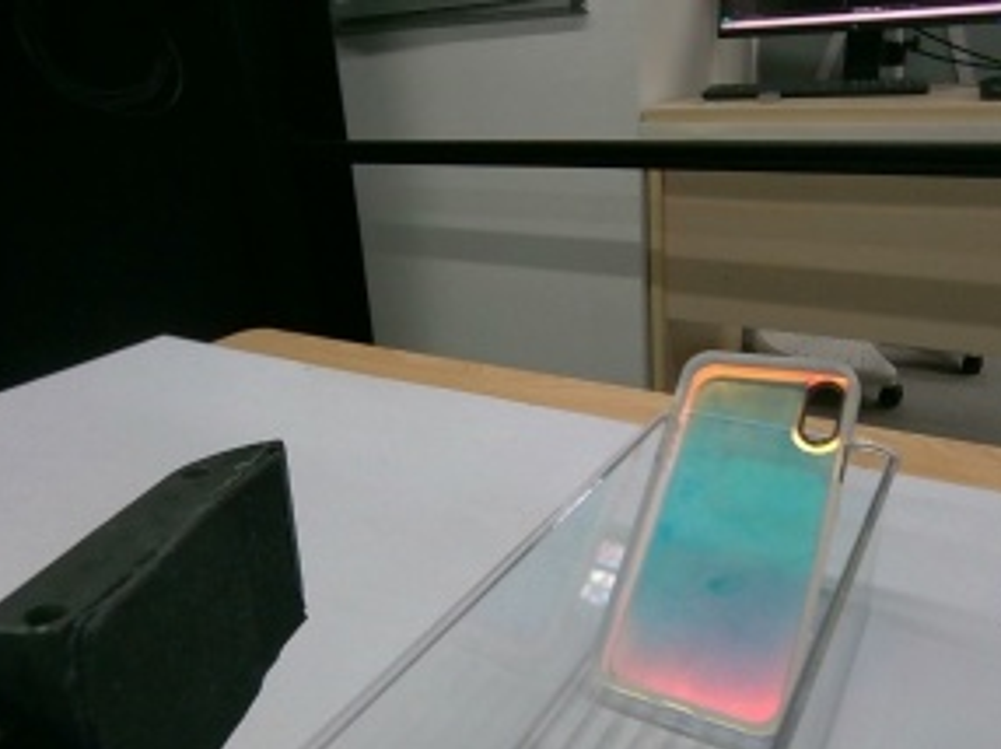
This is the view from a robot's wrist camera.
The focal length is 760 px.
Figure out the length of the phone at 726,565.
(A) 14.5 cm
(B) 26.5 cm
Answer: A
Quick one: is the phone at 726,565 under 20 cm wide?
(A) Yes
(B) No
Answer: A
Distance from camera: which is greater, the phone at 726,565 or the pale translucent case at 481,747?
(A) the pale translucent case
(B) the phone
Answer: B
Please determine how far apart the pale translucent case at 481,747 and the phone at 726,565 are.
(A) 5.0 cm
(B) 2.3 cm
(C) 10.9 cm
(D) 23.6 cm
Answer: C
